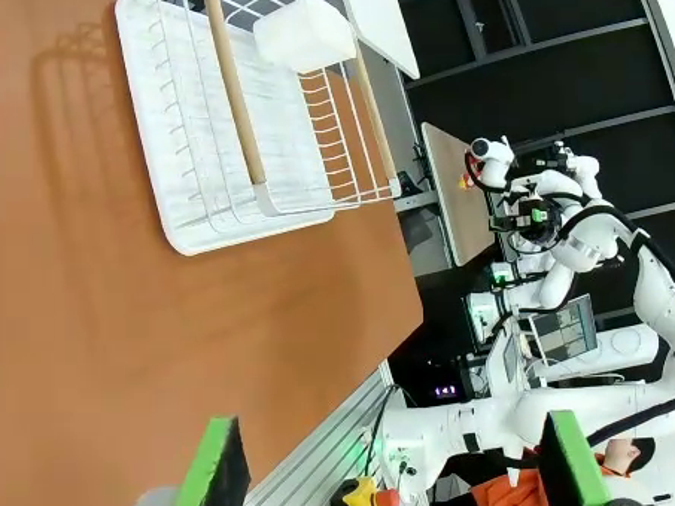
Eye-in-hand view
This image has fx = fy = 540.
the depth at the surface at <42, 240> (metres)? The surface at <42, 240> is at a depth of 0.407 metres.
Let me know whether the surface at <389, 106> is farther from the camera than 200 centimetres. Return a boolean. True
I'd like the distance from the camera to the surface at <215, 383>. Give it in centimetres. Measured from the camera, the surface at <215, 383> is 55.9 centimetres away.
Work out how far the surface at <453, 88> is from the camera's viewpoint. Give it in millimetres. The surface at <453, 88> sits 4726 millimetres from the camera.
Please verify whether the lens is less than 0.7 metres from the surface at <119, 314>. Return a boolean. True
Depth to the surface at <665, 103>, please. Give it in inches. Relative to the camera, the surface at <665, 103> sits at a depth of 153.9 inches.
